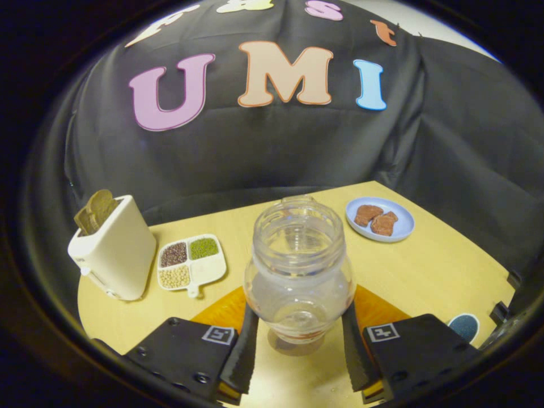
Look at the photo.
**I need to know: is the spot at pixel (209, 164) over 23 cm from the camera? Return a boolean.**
True

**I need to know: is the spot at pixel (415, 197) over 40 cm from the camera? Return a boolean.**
True

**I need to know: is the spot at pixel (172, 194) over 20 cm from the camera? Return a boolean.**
True

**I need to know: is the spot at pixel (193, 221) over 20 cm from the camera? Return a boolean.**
True

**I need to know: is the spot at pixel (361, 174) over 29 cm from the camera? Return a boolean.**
True

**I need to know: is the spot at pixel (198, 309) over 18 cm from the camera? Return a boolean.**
True

